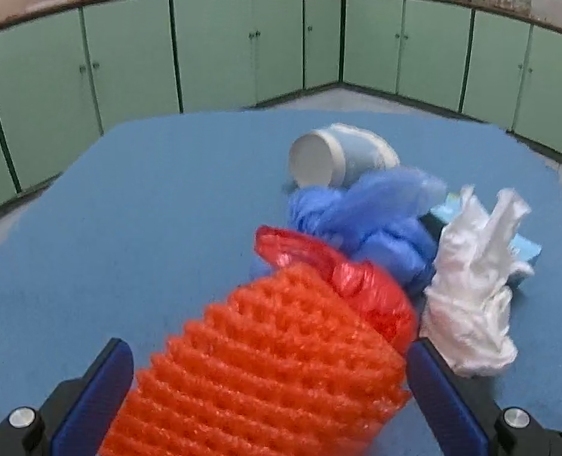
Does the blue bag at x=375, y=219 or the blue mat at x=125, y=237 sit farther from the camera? The blue mat
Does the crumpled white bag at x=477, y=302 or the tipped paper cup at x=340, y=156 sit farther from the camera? The tipped paper cup
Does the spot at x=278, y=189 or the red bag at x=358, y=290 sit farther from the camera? The spot at x=278, y=189
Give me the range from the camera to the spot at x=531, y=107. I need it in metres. Approximately 1.703 m
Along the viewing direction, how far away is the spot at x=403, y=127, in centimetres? Approximately 44.1 cm
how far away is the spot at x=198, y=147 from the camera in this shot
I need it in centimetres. Approximately 39.3 cm
